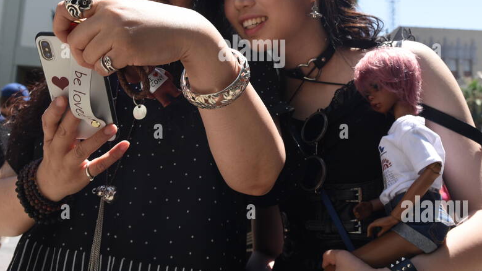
[request] Does the long pendant necklace sit beyond the 100cm mark from the camera? Yes or no?
[reply] no
[request] Tell me how far into the scene the pink haired doll sits, measured from the camera. In centimetres, please.
[reply] The depth is 75.0cm.
[request] depth of the phone case with heart
In centimetres, please.
[reply] Close to 64.7cm.
[request] At what distance from the camera does the silver cuff bracelet at [220, 94] appear? In centimetres, please.
[reply] It's about 60.4cm away.
[request] Estimate the camera's range to point [418, 219]. In centimetres, please.
[reply] 71.2cm or so.
